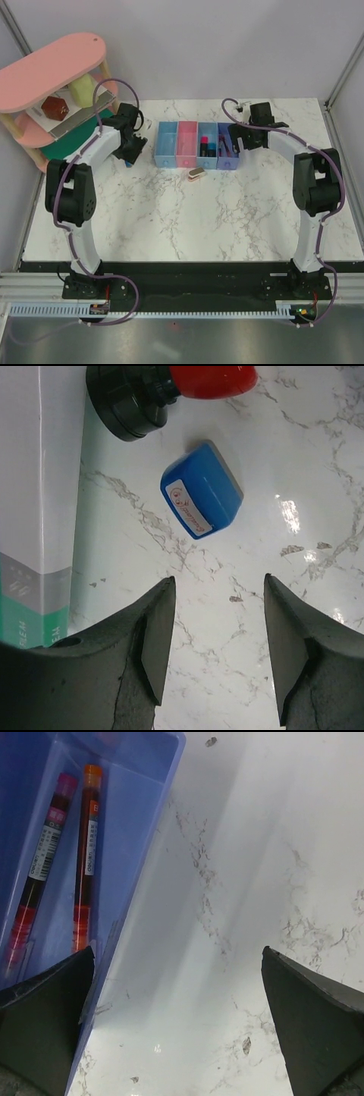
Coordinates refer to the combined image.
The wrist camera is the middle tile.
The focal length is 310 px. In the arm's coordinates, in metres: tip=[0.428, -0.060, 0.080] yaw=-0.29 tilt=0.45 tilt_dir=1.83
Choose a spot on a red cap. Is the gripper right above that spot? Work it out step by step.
Red cap: pixel (211, 372)
Where the gripper would land: (243, 526)
Offset right in the picture ~ -0.010 m
Offset up in the picture ~ 0.090 m
Picture right, in the arm's axes = (cos(yaw), sin(yaw)) = (cos(-0.29), sin(-0.29)) = (0.958, -0.286)
Picture up, in the arm's axes = (-sin(yaw), cos(yaw)) = (0.286, 0.958)
Move = offset right * picture right + offset up * picture up = -0.010 * (0.958, -0.286) + 0.090 * (0.286, 0.958) = (0.016, 0.089) m
New position = tip + move = (0.428, -0.060) + (0.016, 0.089) = (0.444, 0.029) m
Length of the move = sqrt(0.016**2 + 0.089**2) = 0.090 m
Lined up (within 0.02 m)? 0.090 >= 0.02, so no
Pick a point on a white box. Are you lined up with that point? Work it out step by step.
White box: pixel (31, 472)
Where the gripper would land: (243, 526)
Offset right in the picture ~ -0.108 m
Offset up in the picture ~ 0.043 m
Picture right, in the arm's axes = (cos(yaw), sin(yaw)) = (cos(-0.29), sin(-0.29)) = (0.958, -0.286)
Picture up, in the arm's axes = (-sin(yaw), cos(yaw)) = (0.286, 0.958)
Move = offset right * picture right + offset up * picture up = -0.108 * (0.958, -0.286) + 0.043 * (0.286, 0.958) = (-0.091, 0.072) m
New position = tip + move = (0.428, -0.060) + (-0.091, 0.072) = (0.337, 0.012) m
Length of the move = sqrt((-0.091)**2 + 0.072**2) = 0.116 m
Lined up (within 0.02 m)? 0.116 >= 0.02, so no
